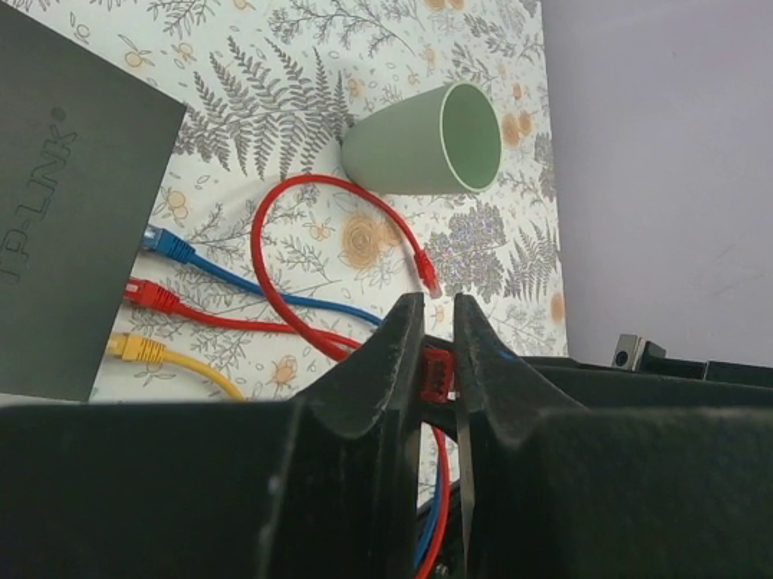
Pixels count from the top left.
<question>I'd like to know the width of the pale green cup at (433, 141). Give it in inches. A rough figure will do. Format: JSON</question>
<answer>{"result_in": 3}</answer>
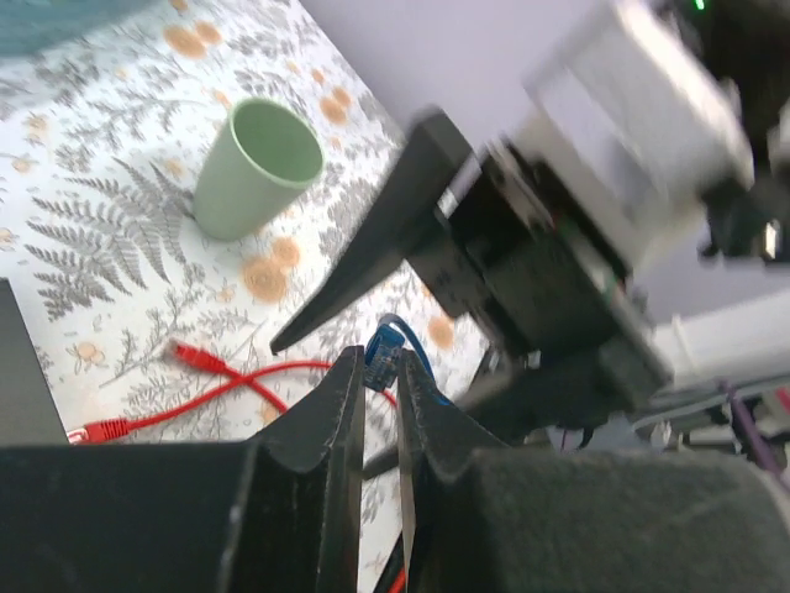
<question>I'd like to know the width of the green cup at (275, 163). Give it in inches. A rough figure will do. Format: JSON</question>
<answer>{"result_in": 3}</answer>
